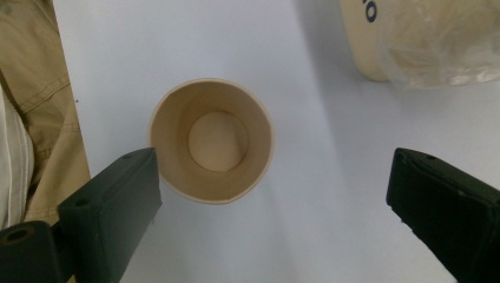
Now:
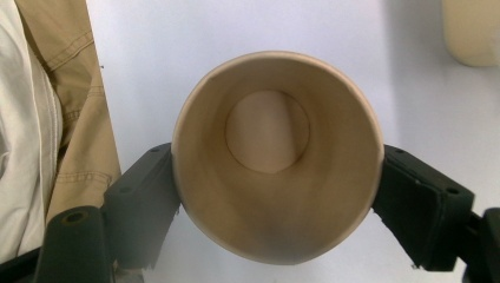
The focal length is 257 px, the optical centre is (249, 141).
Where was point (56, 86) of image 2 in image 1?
[28, 127]
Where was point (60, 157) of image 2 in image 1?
[30, 195]
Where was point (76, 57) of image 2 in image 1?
[49, 99]
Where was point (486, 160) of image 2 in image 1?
hidden
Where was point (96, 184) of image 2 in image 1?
hidden
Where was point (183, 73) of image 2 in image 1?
[149, 102]
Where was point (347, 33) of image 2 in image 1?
[280, 62]
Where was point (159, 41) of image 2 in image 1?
[128, 77]
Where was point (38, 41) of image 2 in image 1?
[12, 87]
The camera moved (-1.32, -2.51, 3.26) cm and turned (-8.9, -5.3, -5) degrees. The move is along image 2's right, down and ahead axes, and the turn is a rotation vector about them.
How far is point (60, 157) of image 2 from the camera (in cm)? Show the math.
In image 1: (30, 195)
Lens distortion: small
Corrected for the turn = (30, 195) rotated by (8.9, 5.3, 5) degrees = (69, 135)
Parallax in y = 135 - 157 = -22 px
Pixels from centre = 135 - 141 = -6 px
Depth = (focal length * move down - pixels from centre * move ahead) / parallax = (257 * (-2.51) - (-6) * 3.26) / (-22) = (-645.07 - (-19.56)) / (-22) = -625.51 / (-22) = 28.4 cm
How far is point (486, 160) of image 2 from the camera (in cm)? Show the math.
In image 1: hidden, so can't triangulate
Depth ~ 19.0 cm
